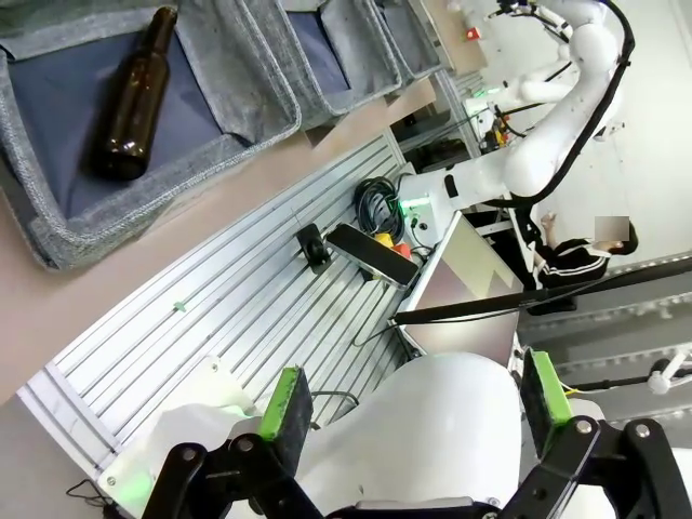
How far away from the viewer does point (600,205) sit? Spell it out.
Two thousand eight hundred sixteen millimetres
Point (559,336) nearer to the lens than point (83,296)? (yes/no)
No
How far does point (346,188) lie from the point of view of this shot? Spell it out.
Eight hundred fifty millimetres
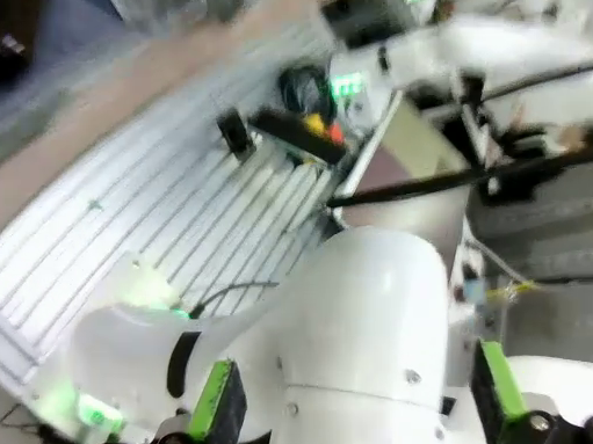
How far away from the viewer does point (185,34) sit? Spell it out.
Four hundred sixty-six millimetres
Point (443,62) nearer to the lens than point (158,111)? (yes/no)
No
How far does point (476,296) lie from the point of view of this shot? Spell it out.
One thousand one hundred thirty-six millimetres
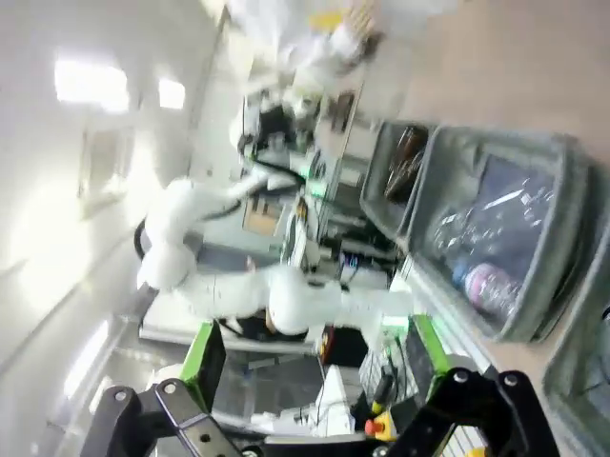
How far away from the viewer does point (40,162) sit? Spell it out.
One thousand eight hundred forty-one millimetres
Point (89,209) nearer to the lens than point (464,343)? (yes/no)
No
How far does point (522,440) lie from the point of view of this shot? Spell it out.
Sixty-six millimetres
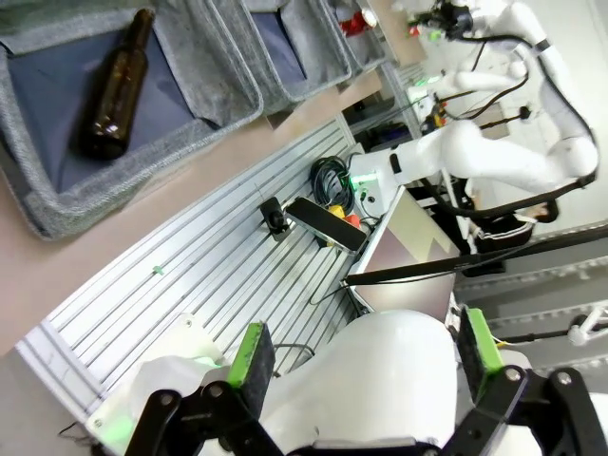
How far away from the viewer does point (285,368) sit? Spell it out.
Six hundred fifty-five millimetres
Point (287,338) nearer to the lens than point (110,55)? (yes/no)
No
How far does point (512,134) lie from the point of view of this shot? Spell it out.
Two thousand six hundred sixty-six millimetres
